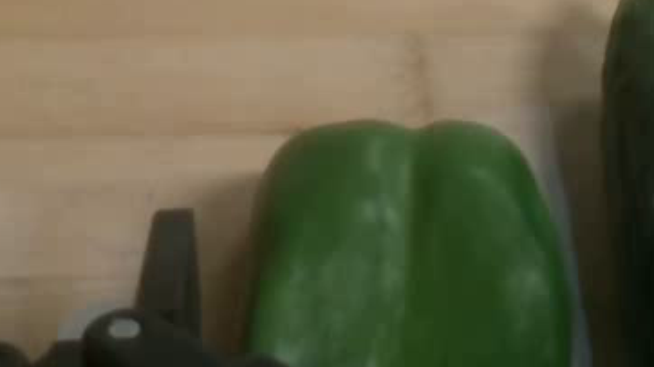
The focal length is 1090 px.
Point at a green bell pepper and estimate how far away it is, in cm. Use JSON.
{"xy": [414, 279], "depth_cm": 20.2}
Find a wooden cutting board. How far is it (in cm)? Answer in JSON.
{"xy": [136, 26], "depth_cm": 26.7}
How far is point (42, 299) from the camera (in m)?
0.245
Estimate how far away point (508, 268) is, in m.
0.201
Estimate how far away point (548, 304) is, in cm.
20.0
